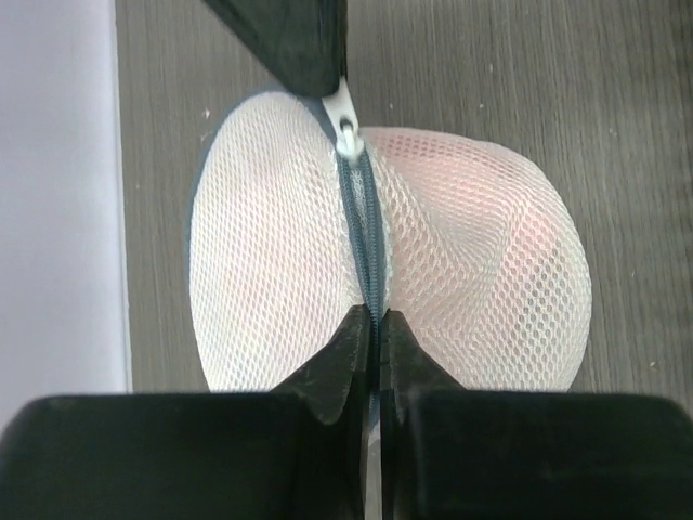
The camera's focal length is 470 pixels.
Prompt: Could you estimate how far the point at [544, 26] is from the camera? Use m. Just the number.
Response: 0.246

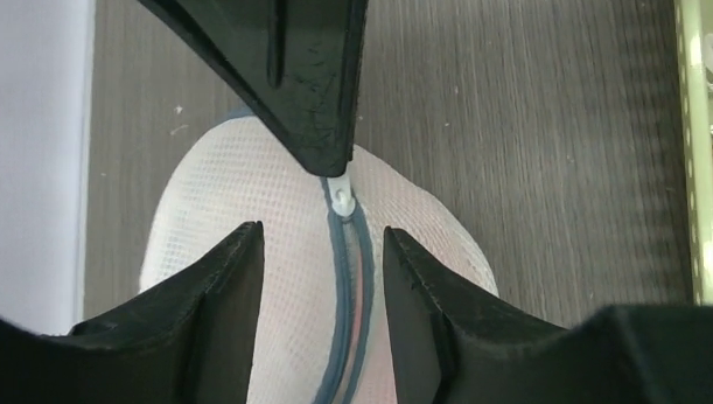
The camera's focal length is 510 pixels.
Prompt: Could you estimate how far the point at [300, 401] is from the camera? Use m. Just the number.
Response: 0.187

